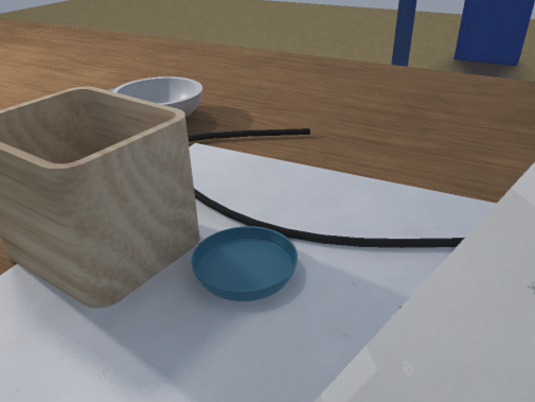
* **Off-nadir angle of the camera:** 59°
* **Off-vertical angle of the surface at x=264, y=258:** 90°
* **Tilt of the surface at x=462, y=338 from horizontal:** 57°
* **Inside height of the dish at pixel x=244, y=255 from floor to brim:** 0.7 centimeters
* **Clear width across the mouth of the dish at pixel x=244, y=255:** 5.5 centimeters
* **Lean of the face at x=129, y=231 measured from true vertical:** 0°
